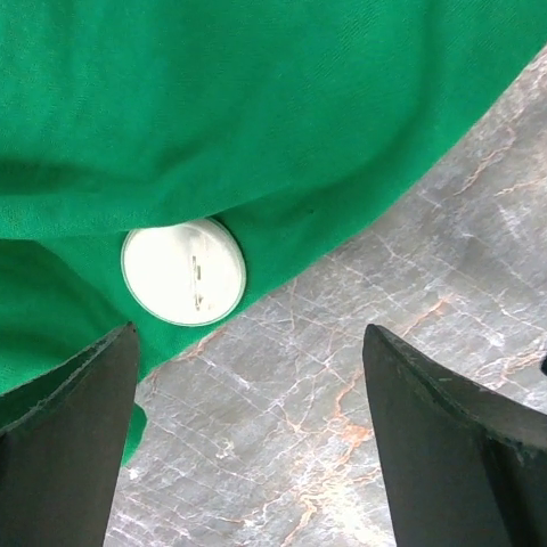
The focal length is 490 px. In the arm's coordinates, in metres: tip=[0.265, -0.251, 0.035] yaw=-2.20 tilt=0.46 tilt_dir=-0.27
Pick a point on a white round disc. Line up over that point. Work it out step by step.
White round disc: at (184, 267)
Where the gripper would land: (262, 301)
Gap right in the picture ≈ -0.025 m
Gap up in the picture ≈ 0.013 m
Picture right, in the arm's axes = (cos(yaw), sin(yaw)) = (cos(-2.20), sin(-2.20)) = (-0.589, -0.808)
Picture up, in the arm's axes = (-sin(yaw), cos(yaw)) = (0.808, -0.589)
Move = gap right × picture right + gap up × picture up = -0.025 × (-0.589, -0.808) + 0.013 × (0.808, -0.589) = (0.025, 0.013) m
New position = tip + move = (0.265, -0.251) + (0.025, 0.013) = (0.290, -0.238) m
Distance to move = √(0.025² + 0.013²) = 0.028 m
Lined up already (within 0.02 m)? 0.028 ≥ 0.02, so no
